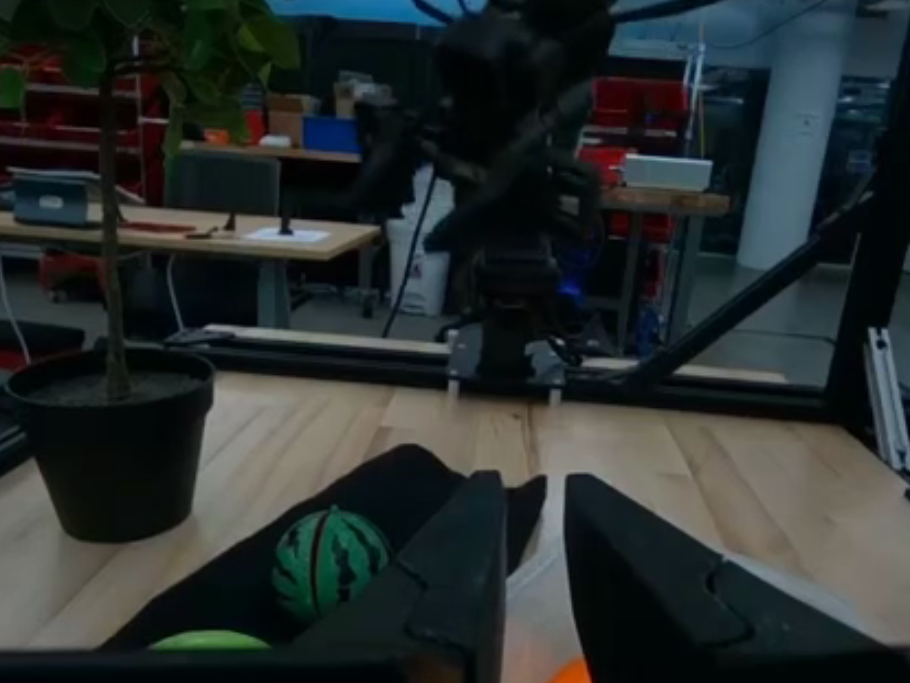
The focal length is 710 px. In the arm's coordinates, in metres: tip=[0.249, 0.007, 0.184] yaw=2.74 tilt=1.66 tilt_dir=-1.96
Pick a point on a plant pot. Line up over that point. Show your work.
Plant pot: pixel (113, 449)
Spot straight below the gripper: below the picture
Gap right in the picture ≈ -0.219 m
Gap up in the picture ≈ 0.303 m
Picture right, in the arm's axes = (cos(yaw), sin(yaw)) = (cos(2.74), sin(2.74)) = (-0.920, 0.391)
Picture up, in the arm's axes = (-sin(yaw), cos(yaw)) = (-0.391, -0.920)
Move = gap right × picture right + gap up × picture up = -0.219 × (-0.920, 0.391) + 0.303 × (-0.391, -0.920) = (0.083, -0.364) m
Goal = tip + move = (0.249, 0.007) + (0.083, -0.364) = (0.332, -0.357) m
Length of the move = √(0.083² + (-0.364)²) = 0.373 m
Already lined up (within 0.02 m)? 0.373 ≥ 0.02, so no
